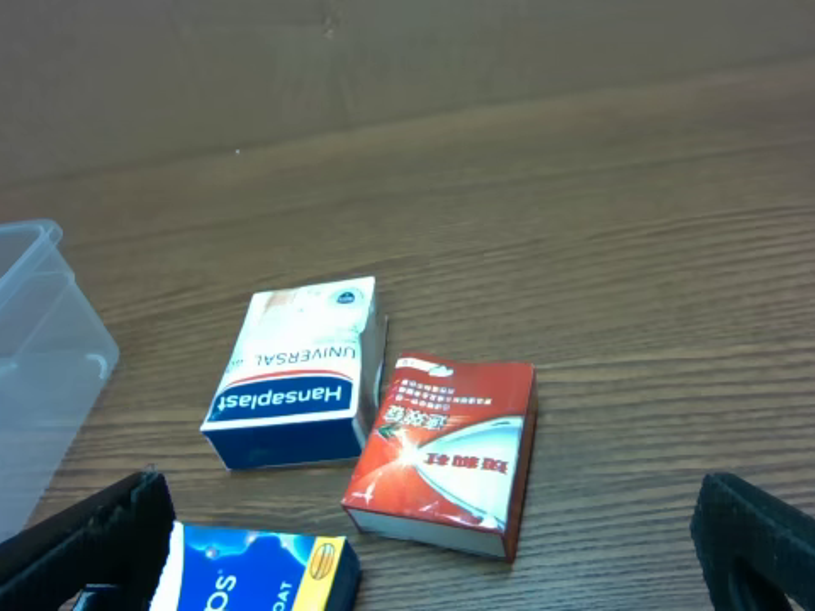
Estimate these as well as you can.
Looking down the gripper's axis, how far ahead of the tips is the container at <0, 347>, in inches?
6.5
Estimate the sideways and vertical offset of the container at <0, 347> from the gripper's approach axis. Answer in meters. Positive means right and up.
[-0.213, -0.062]
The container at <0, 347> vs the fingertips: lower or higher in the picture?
higher
